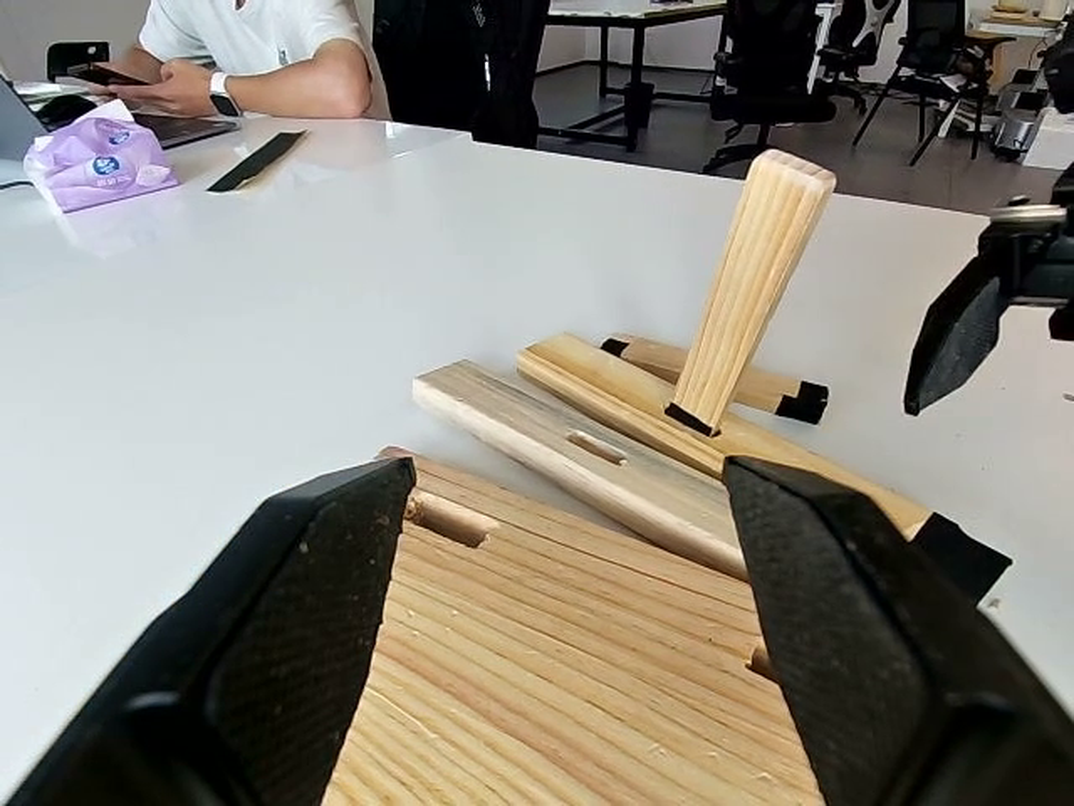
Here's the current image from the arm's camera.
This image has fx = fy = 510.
the purple packet measured length: 12.4 centimetres
the purple packet depth: 51.1 centimetres
